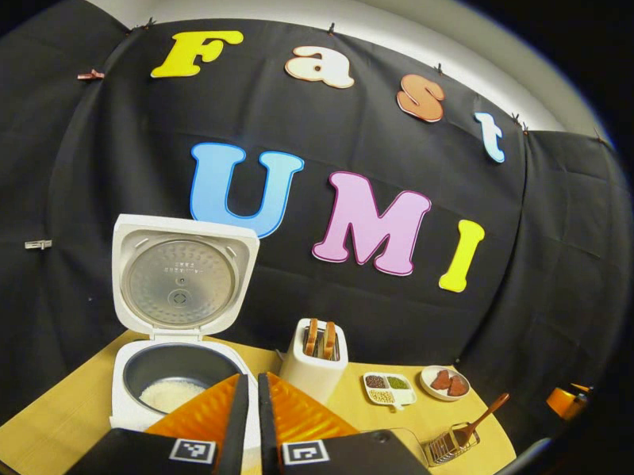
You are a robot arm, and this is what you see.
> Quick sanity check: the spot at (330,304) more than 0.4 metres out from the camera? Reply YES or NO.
YES
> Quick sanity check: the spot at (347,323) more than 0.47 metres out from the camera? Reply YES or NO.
YES
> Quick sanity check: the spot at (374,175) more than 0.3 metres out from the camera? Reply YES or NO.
YES
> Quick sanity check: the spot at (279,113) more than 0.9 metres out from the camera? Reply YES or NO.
NO
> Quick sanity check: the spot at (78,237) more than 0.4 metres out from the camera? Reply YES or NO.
YES
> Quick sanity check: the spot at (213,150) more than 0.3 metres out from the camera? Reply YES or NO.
YES
